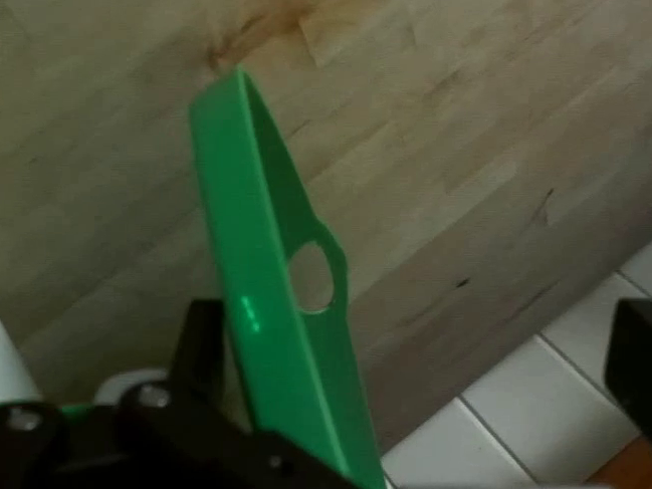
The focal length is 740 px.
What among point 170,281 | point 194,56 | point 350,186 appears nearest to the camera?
point 194,56

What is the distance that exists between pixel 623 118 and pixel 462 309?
13.7 cm

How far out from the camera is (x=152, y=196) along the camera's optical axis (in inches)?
9.91

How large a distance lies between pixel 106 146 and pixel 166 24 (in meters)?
0.04

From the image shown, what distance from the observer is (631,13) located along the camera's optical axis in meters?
0.35

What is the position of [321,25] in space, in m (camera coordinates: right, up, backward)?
(-0.002, 0.074, -0.249)

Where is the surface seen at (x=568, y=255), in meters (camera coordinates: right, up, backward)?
(0.153, -0.007, -0.482)

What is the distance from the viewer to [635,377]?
15.4 cm

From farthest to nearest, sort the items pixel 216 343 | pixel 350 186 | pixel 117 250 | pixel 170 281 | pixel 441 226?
pixel 441 226 → pixel 350 186 → pixel 170 281 → pixel 117 250 → pixel 216 343

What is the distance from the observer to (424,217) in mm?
357

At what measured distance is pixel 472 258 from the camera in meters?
0.41

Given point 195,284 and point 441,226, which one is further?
point 441,226

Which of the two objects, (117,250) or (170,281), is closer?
(117,250)

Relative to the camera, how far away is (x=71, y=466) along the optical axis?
10.6 centimetres

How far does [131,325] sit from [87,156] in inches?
3.35

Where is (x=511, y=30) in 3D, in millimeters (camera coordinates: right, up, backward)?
(76, 88, -308)

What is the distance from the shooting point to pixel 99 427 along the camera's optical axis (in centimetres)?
11.3

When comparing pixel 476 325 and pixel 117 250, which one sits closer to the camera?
pixel 117 250

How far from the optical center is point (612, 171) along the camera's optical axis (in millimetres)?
441

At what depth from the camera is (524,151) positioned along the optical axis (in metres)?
0.37

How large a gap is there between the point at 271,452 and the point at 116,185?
0.542ft

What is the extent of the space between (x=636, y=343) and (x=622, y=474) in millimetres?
228

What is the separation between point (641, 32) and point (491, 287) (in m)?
0.16
